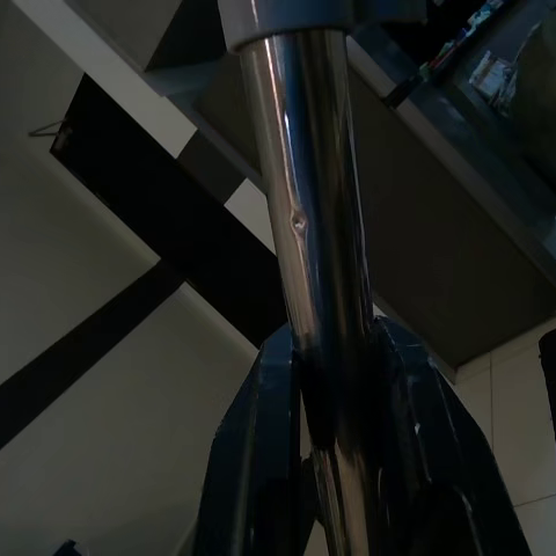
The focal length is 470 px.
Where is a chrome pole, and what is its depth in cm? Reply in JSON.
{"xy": [295, 72], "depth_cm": 7.7}
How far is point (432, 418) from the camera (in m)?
0.070
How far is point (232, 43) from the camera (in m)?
0.080
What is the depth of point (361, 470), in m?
0.096
